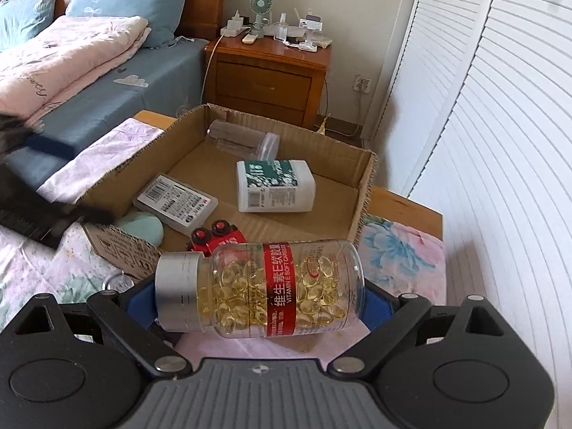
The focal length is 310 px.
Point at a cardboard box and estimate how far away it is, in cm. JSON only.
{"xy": [181, 152], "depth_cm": 40.0}
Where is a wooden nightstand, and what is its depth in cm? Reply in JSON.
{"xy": [267, 77], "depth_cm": 106.0}
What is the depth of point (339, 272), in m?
0.111
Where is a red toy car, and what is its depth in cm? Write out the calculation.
Position in the image: (206, 240)
Endpoints: (186, 248), (237, 229)
Apparent size = √((237 − 186)² + (248 − 229)²) = 54 px
Physical size ≈ 5.3 cm
Depth = focal length × physical size ÷ apparent size = 310 × 5.3 ÷ 54 = 30.4 cm
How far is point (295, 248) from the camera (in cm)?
11.5
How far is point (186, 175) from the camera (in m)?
0.382
